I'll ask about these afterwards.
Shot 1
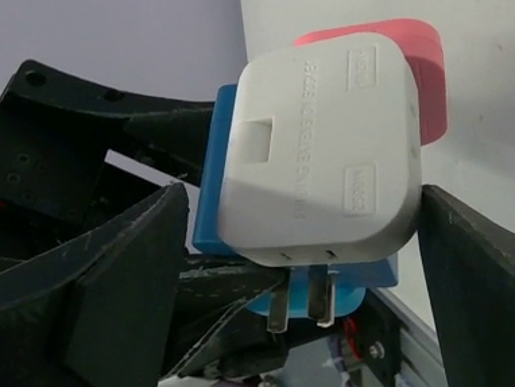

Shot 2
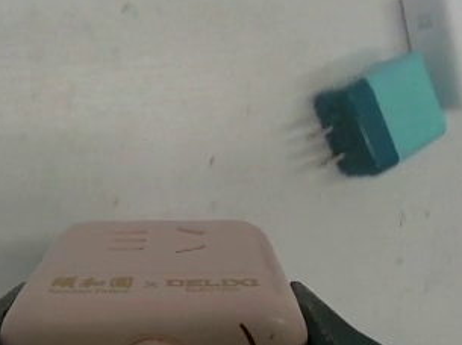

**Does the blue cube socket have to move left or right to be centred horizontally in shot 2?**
Left

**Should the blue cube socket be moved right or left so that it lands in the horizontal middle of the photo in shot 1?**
Left

